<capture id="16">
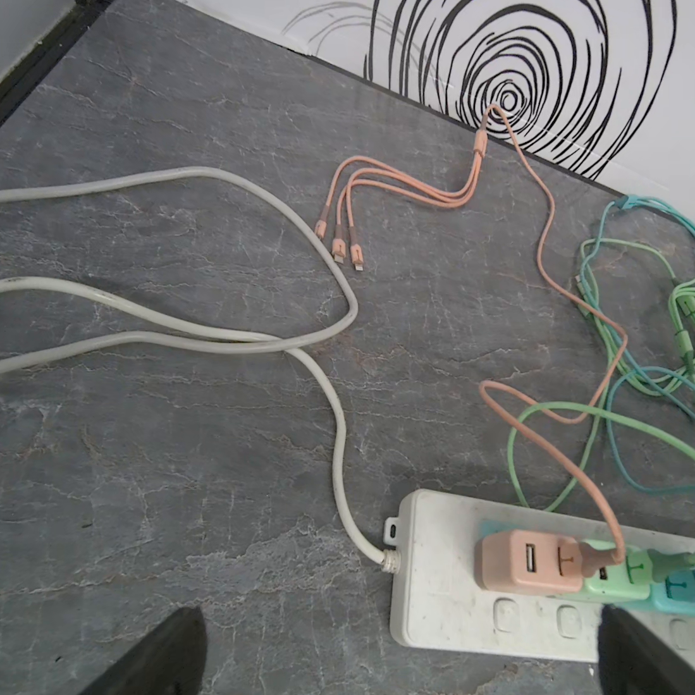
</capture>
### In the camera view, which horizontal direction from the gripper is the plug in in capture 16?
Right

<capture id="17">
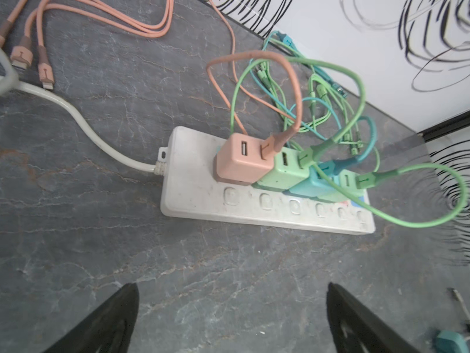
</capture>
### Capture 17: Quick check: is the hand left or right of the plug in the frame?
Right

